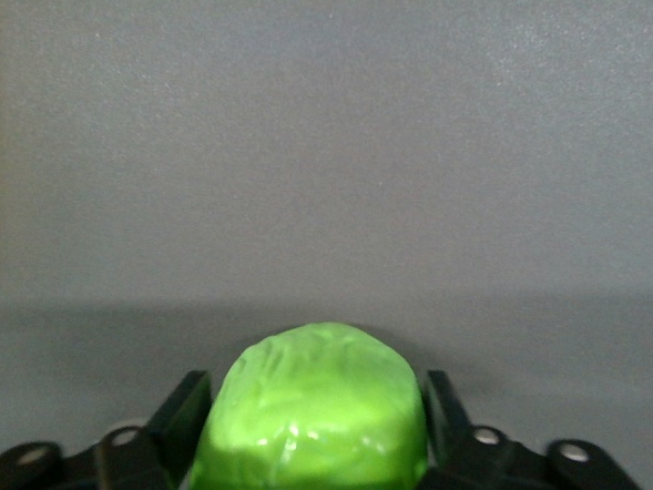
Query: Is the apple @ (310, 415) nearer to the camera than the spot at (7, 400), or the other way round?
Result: The apple @ (310, 415).
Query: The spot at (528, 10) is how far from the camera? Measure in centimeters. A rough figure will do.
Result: Approximately 15 centimetres.
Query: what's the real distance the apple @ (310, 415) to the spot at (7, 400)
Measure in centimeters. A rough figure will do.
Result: Approximately 15 centimetres.
